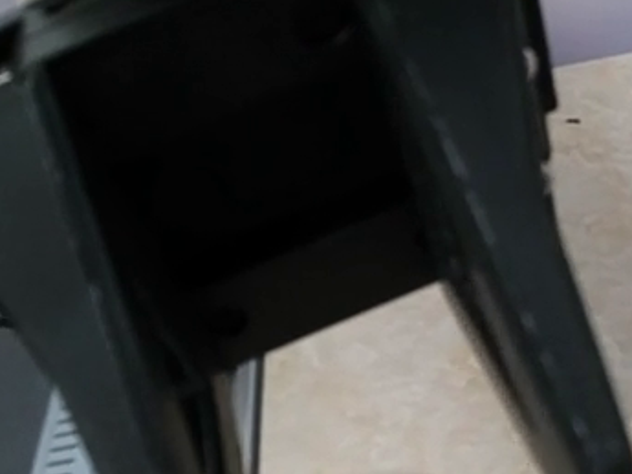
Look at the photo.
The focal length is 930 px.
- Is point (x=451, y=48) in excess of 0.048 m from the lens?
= yes
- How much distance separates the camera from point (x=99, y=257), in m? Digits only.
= 0.103
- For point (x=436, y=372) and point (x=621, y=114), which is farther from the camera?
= point (x=621, y=114)
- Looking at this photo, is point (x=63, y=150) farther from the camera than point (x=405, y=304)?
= no
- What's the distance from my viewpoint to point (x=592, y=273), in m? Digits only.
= 0.524
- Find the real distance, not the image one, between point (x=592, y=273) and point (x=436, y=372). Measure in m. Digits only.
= 0.112
